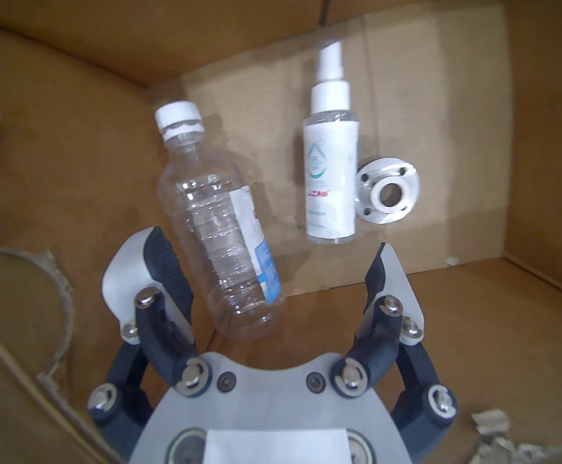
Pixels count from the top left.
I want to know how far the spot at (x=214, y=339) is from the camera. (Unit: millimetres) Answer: 191 mm
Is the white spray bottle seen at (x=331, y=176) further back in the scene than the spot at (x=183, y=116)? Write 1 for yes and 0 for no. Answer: 1
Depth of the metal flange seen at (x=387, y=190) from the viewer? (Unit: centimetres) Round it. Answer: 17 cm
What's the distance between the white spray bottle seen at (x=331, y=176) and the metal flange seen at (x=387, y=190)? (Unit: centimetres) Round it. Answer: 5 cm
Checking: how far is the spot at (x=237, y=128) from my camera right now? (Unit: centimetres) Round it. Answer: 18 cm
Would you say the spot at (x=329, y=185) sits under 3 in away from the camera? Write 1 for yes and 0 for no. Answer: 0
